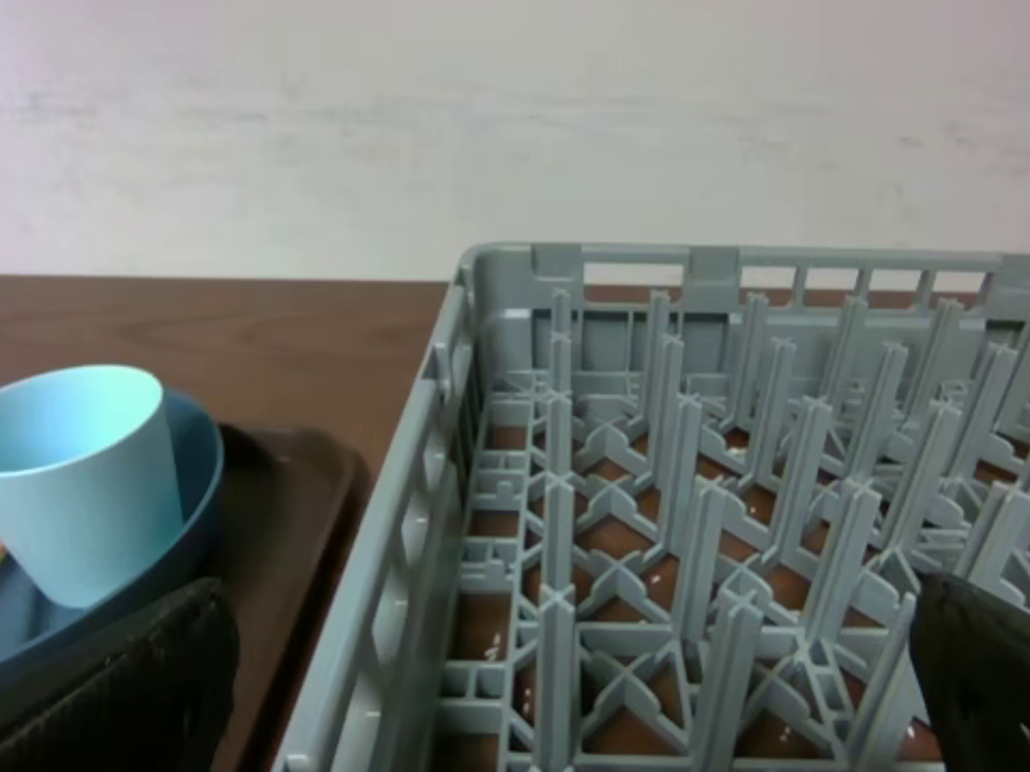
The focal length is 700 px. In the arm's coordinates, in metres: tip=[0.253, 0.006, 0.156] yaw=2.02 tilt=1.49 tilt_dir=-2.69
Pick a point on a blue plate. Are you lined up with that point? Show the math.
Blue plate: pixel (9, 629)
Where the gripper would land if lowered vertically: below the picture
Error right in the picture ~ -0.228 m
Error up in the picture ~ 0.130 m
Picture right, in the arm's axes = (cos(yaw), sin(yaw)) = (cos(2.02), sin(2.02)) = (-0.434, 0.901)
Picture up, in the arm's axes = (-sin(yaw), cos(yaw)) = (-0.901, -0.434)
Move = error right * picture right + error up * picture up = -0.228 * (-0.434, 0.901) + 0.130 * (-0.901, -0.434) = (-0.018, -0.262) m
Goal = tip + move = (0.253, 0.006) + (-0.018, -0.262) = (0.235, -0.256) m
Length of the move = sqrt((-0.018)**2 + (-0.262)**2) = 0.263 m
Lined up (within 0.02 m)? 0.263 >= 0.02, so no
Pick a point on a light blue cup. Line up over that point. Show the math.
Light blue cup: pixel (65, 440)
Where the gripper would land if lowered vertically: below the picture
Error right in the picture ~ -0.216 m
Error up in the picture ~ 0.181 m
Picture right, in the arm's axes = (cos(yaw), sin(yaw)) = (cos(2.02), sin(2.02)) = (-0.434, 0.901)
Picture up, in the arm's axes = (-sin(yaw), cos(yaw)) = (-0.901, -0.434)
Move = error right * picture right + error up * picture up = -0.216 * (-0.434, 0.901) + 0.181 * (-0.901, -0.434) = (-0.069, -0.273) m
Goal = tip + move = (0.253, 0.006) + (-0.069, -0.273) = (0.184, -0.267) m
Length of the move = sqrt((-0.069)**2 + (-0.273)**2) = 0.282 m
Lined up already (within 0.02 m)? 0.282 >= 0.02, so no
